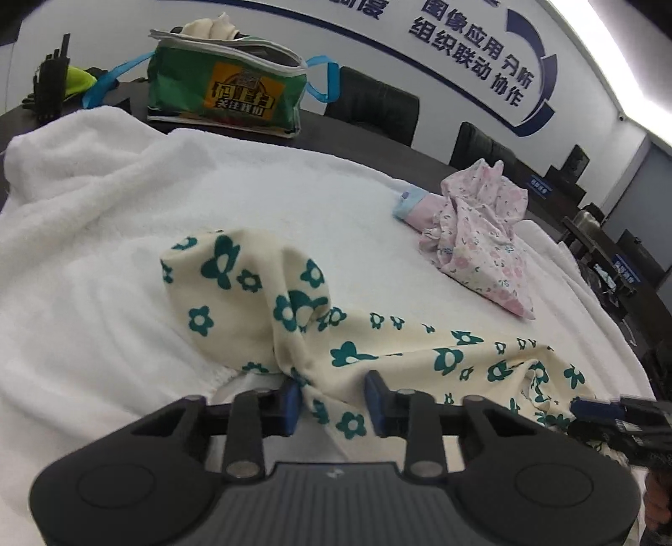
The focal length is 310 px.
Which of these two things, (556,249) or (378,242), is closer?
(378,242)

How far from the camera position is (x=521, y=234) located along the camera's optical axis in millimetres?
636

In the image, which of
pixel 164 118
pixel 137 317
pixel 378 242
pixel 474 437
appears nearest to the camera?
pixel 474 437

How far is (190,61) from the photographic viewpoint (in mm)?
333

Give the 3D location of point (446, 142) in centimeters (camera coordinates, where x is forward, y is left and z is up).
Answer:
(250.6, -101.1, 152.0)

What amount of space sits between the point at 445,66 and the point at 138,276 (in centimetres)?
286.3

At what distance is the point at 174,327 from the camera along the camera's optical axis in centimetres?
16.3

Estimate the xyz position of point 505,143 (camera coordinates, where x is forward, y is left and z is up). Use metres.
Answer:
(2.589, -1.735, 1.680)

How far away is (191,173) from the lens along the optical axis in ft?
0.898

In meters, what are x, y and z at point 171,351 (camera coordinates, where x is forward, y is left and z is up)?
(0.153, 0.091, -0.025)

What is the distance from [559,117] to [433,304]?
12.516 ft

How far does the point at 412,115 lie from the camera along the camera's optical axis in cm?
137.9

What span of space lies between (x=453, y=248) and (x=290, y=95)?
1.181ft

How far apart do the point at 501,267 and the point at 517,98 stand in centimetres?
315.5

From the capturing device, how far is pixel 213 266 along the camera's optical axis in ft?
0.435

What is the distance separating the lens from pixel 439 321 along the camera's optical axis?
27.3cm

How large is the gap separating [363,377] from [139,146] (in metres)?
0.305

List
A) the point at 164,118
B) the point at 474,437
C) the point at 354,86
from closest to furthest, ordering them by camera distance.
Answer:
the point at 474,437 → the point at 164,118 → the point at 354,86

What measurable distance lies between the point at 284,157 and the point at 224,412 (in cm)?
38.3

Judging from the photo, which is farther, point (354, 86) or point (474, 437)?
point (354, 86)

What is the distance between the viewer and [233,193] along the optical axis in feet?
0.940

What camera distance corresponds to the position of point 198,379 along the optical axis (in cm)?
14.8

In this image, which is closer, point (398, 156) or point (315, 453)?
point (315, 453)
